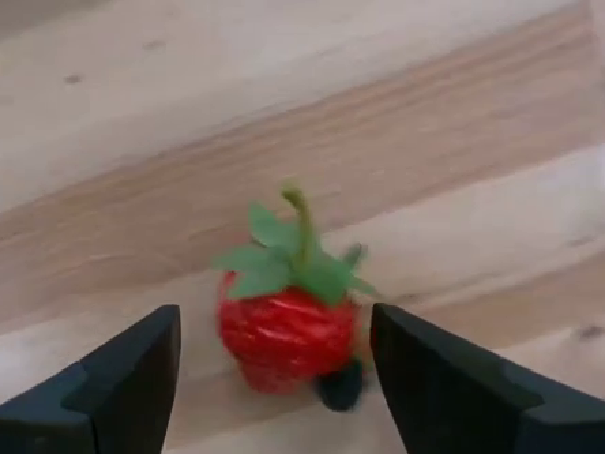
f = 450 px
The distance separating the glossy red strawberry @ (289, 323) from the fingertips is 2.0 cm.
